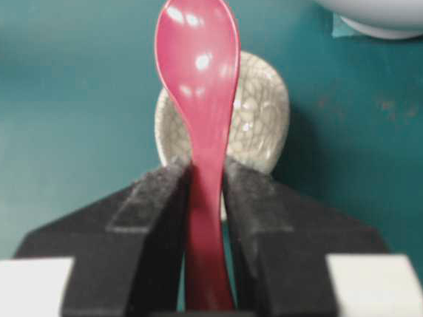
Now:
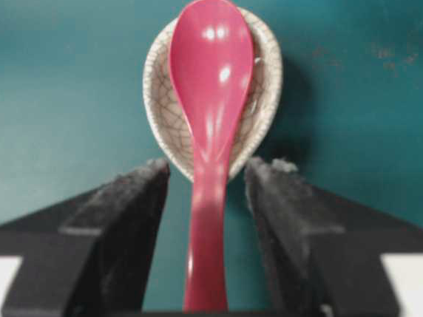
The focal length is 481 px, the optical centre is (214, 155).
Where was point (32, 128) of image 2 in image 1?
[43, 157]
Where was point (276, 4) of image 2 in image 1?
[285, 56]
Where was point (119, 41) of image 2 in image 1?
[134, 81]
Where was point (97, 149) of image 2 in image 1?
[105, 180]
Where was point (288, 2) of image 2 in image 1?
[296, 55]
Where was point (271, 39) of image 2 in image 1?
[280, 84]
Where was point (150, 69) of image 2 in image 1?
[163, 105]
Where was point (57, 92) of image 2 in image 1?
[71, 125]
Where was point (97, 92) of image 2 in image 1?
[110, 127]
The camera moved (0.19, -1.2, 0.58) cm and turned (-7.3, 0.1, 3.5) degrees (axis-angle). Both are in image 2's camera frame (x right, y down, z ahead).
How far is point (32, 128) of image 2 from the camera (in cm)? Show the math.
Match in image 1: (43, 157)
Lens distortion: small
Corrected for the turn = (43, 157) rotated by (7.3, -0.1, -3.5) degrees = (40, 106)
Shift in y = 106 - 128 = -22 px
Pixels from centre = 106 - 155 = -49 px
Depth = (focal length × move down - pixels from centre × move ahead) / shift = (481 × (-1.2) - (-49) × 0.58) / (-22) = (-577.2 - (-28.42)) / (-22) = -548.78 / (-22) = 24.9 cm
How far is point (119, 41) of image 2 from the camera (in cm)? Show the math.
Match in image 1: (134, 81)
Lens distortion: small
Corrected for the turn = (134, 81) rotated by (7.3, -0.1, -3.5) degrees = (125, 22)
Shift in y = 22 - 41 = -19 px
Pixels from centre = 22 - 155 = -133 px
Depth = (focal length × move down - pixels from centre × move ahead) / shift = (481 × (-1.2) - (-133) × 0.58) / (-19) = (-577.2 - (-77.14)) / (-19) = -500.06 / (-19) = 26.3 cm
